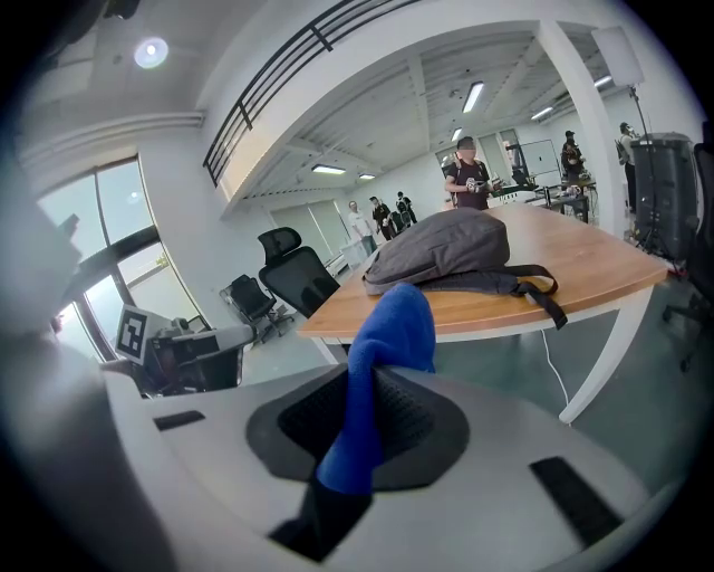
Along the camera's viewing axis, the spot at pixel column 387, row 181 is 506.1 centimeters out.
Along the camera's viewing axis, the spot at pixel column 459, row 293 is 35.3 centimeters out.
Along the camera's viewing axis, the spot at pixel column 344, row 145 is 299.4 centimeters out.
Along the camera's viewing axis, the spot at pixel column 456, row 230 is 35.6 centimeters out.
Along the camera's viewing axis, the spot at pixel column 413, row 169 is 462.2 centimeters out.
